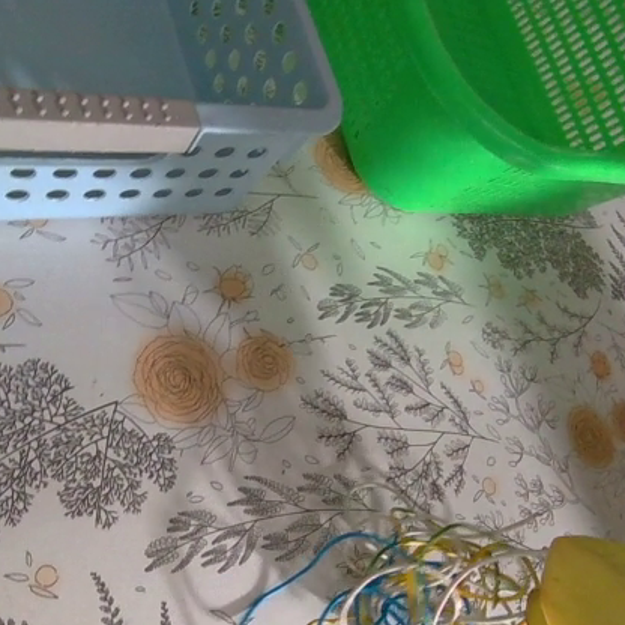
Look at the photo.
Relative to the jaws, the side-to-side position of the green basket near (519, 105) is 20 centimeters right.
To line up on the green basket, the camera view shows the gripper should go up.
To be level with the green basket, the gripper must still advance 40 centimeters.
